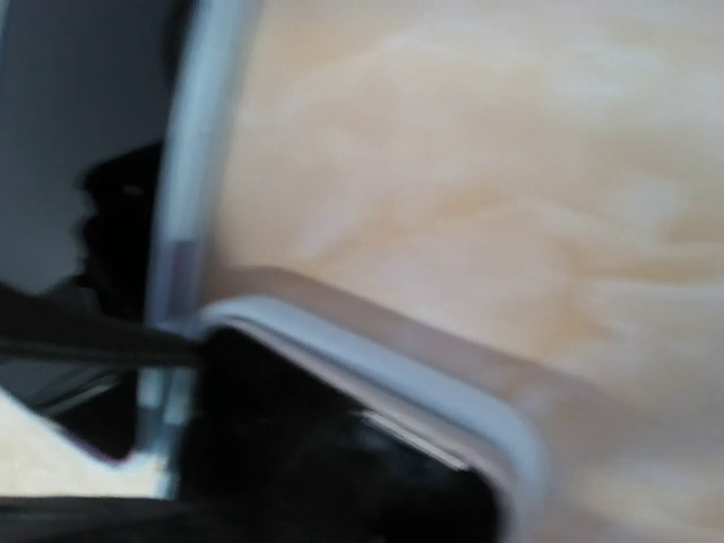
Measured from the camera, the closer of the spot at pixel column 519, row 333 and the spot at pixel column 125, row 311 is the spot at pixel column 519, row 333.
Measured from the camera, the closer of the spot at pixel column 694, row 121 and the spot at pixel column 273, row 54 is the spot at pixel column 694, row 121.
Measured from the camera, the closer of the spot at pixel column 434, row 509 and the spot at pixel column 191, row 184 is the spot at pixel column 434, row 509.
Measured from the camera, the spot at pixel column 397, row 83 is 101 millimetres away.
